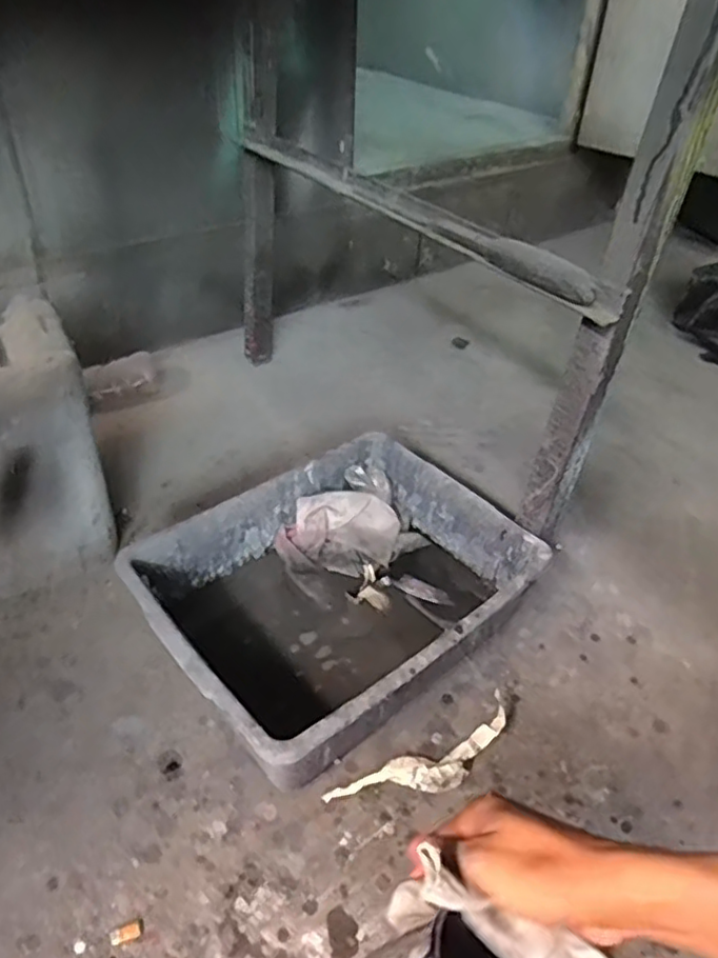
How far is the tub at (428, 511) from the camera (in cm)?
76.0
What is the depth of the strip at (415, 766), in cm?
66.3
